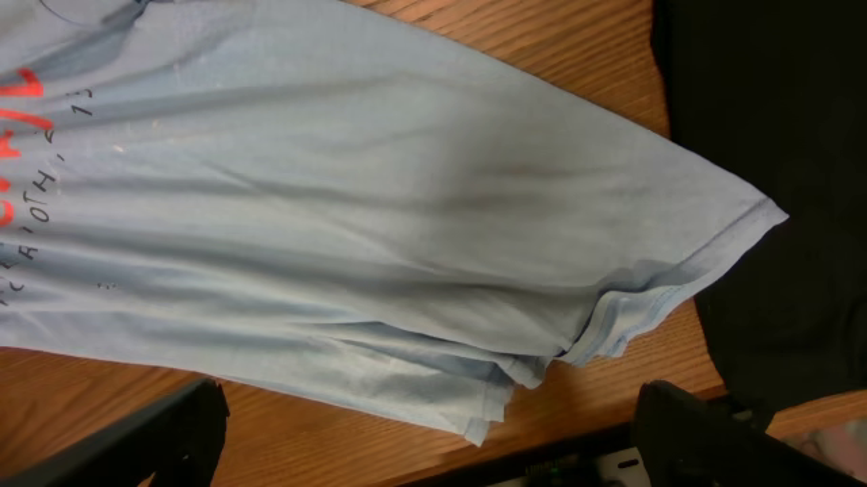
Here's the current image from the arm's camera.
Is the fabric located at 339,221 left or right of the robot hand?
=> left
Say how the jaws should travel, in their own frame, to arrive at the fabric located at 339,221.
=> left: 6.4 cm, down: 4.3 cm, forward: 21.3 cm
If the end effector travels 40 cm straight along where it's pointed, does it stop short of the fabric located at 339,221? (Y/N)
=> N
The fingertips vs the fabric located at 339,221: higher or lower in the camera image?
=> lower
